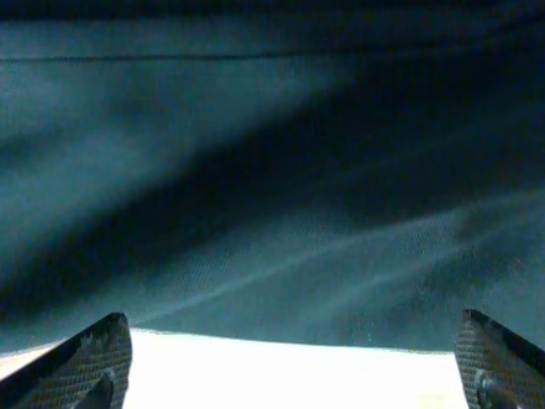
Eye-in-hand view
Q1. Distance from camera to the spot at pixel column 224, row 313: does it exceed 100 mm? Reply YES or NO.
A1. YES

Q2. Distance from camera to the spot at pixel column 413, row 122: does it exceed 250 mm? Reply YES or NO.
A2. NO

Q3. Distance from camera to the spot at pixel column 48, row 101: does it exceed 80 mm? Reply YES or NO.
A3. YES

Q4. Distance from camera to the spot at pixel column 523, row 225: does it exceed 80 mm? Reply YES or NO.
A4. YES

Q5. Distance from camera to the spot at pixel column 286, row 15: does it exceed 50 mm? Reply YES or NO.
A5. YES

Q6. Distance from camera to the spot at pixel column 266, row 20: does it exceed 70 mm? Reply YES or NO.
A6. YES

